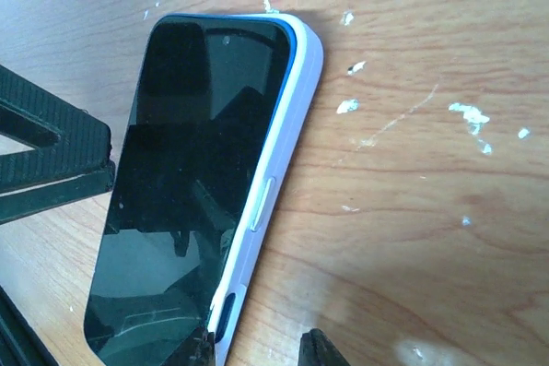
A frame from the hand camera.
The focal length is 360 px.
Straight-line range from the fingertips to the pliable white phone case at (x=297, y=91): 7.1 cm.
